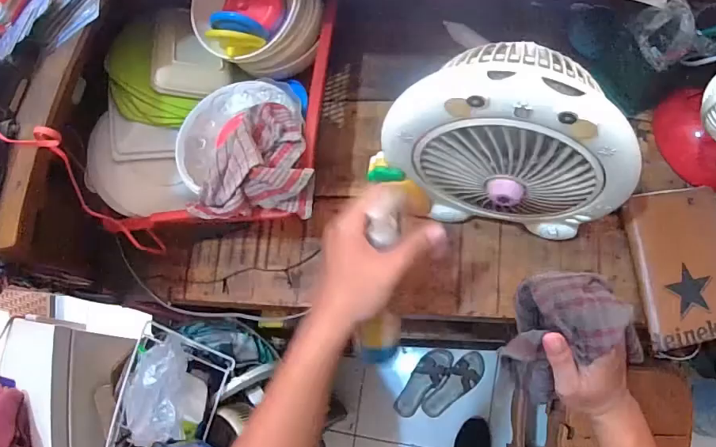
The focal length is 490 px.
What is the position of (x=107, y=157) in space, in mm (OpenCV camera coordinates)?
(-335, -96, 580)

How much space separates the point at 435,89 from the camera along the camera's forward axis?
41.8cm

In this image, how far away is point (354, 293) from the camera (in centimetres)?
41.2

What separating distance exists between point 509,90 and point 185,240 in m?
0.498

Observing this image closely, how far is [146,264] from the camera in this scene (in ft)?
2.253

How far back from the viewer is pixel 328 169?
66.2cm

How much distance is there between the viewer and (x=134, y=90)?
58.7cm

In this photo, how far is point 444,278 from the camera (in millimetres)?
594

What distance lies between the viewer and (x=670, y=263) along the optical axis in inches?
20.21

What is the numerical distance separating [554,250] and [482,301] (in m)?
0.113

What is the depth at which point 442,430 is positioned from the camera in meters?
1.377

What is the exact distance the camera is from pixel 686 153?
1.807 ft

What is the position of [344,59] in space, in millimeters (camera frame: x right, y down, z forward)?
(-31, -250, 717)

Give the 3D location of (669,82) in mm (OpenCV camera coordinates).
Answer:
(419, -218, 565)
